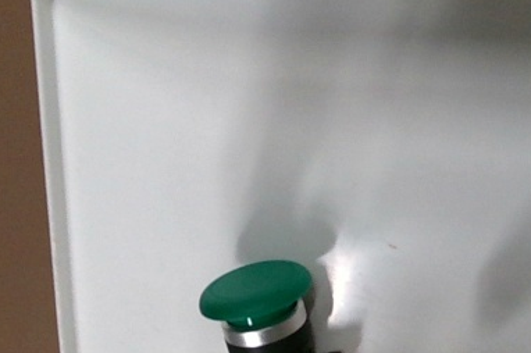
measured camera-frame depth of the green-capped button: 19.4 cm
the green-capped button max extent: 4.1 cm
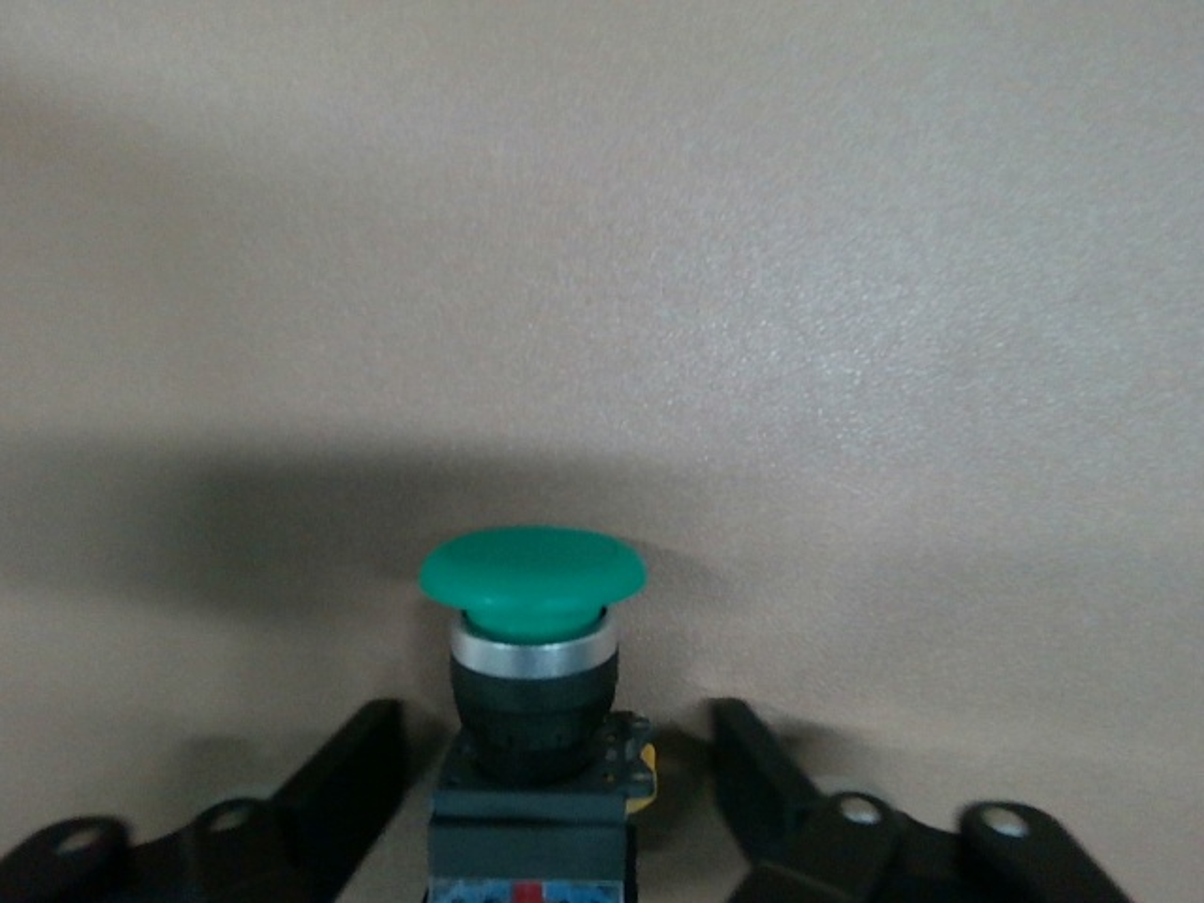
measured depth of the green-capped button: 11.2 cm
